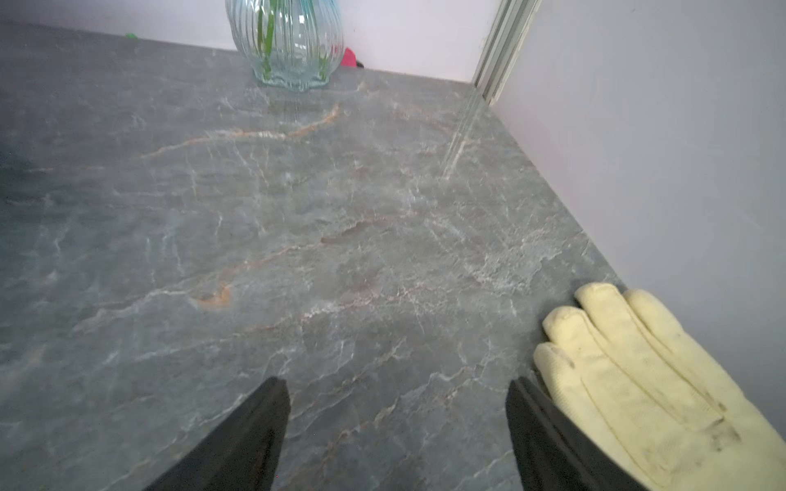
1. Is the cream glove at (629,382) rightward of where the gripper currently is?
Yes.
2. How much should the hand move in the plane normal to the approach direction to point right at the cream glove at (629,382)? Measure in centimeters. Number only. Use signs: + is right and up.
[14.8, -6.3]
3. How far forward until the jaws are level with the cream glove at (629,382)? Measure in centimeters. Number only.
5.7
